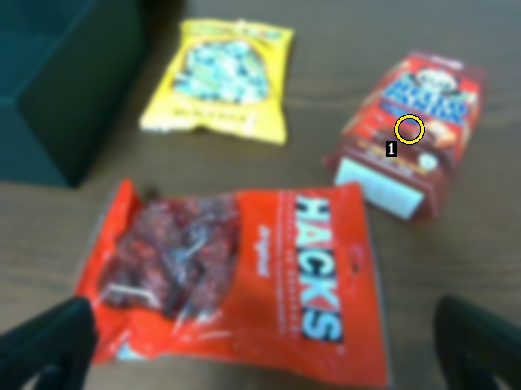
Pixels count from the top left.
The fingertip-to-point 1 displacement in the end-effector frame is 10cm right, 1cm up and 16cm forward.
